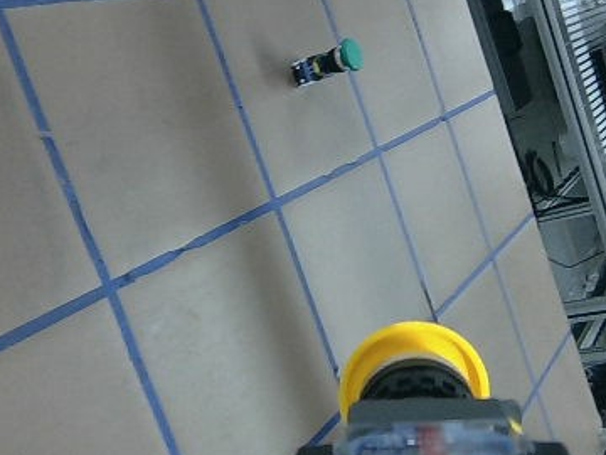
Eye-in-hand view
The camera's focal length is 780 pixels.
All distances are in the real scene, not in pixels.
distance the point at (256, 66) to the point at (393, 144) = 280 mm
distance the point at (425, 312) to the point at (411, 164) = 213 mm
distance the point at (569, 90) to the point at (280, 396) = 1458 mm
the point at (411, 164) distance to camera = 1107 mm
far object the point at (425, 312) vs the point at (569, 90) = the point at (569, 90)
